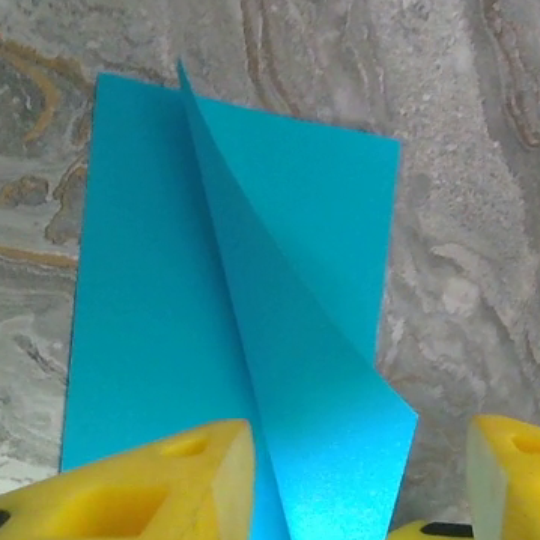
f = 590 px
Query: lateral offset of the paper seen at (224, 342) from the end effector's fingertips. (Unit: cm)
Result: 3 cm to the left.
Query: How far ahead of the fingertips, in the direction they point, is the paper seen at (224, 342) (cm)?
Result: 6 cm.
